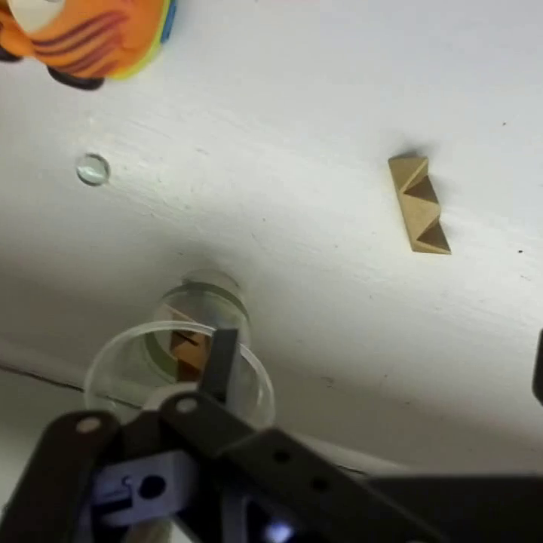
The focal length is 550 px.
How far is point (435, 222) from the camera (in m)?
0.343
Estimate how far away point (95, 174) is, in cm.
34.0
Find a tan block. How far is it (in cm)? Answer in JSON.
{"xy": [418, 207], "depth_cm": 33.1}
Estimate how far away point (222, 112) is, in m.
0.324
